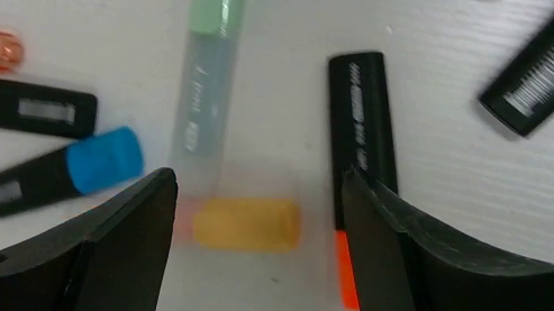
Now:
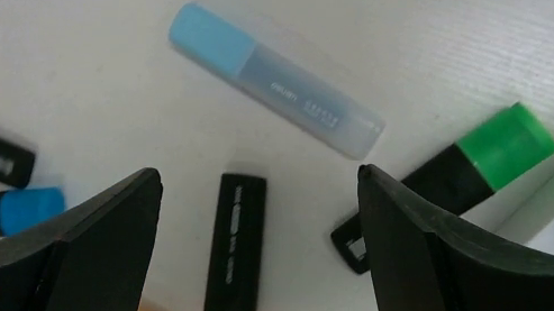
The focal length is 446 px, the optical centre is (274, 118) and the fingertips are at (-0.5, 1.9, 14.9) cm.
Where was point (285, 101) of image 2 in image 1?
out of view
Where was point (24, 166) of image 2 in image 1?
[86, 112]
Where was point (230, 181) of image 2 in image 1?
[341, 62]
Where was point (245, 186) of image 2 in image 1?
[360, 63]
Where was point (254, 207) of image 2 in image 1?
[376, 84]
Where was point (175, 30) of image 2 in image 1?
out of view
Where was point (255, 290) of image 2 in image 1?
[394, 179]
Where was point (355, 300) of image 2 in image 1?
[523, 170]
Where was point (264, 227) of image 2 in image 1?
[390, 108]
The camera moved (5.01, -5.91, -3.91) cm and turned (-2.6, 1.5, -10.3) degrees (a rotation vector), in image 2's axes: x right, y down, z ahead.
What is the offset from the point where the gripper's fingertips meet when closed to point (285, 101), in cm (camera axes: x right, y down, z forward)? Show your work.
In image 1: out of view, so can't triangulate
Depth ≈ 21.2 cm
Right of the camera = (x - centre x) * depth / focal length = (285 - 274) * 21.2 / 446 = 0.5 cm
Down from the camera = (y - centre y) * depth / focal length = (101 - 118) * 21.2 / 446 = -0.8 cm
Offset = (right, down, depth) - fingertips = (0.5, -0.8, 21.2) - (-0.5, 1.9, 14.9) = (1.0, -2.7, 6.3) cm
Would the fingertips close on that exact spot? no
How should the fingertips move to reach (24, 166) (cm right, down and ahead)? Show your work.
In image 1: (86, 112)
Lens distortion: small
Without the rotation = (86, 112) rotated by (2.6, -1.5, 10.3) degrees = (78, 57)
Disparity in y = 57 - 166 = -109 px
Pixels from centre = 57 - 118 = -61 px
Depth = (focal length * move down - pixels from centre * move ahead) / disparity = (446 * (-5.91) - (-61) * (-3.91)) / (-109) = (-2635.86 - 238.51) / (-109) = -2874.37 / (-109) = 26.4 cm
Right of the camera ≈ -15.0 cm
Down from the camera ≈ 2.9 cm
Offset = (right, down, depth) - fingertips = (-15.0, 2.9, 26.4) - (-0.5, 1.9, 14.9) = (-14.5, 1.0, 11.5) cm
Would the fingertips close on that exact spot? no
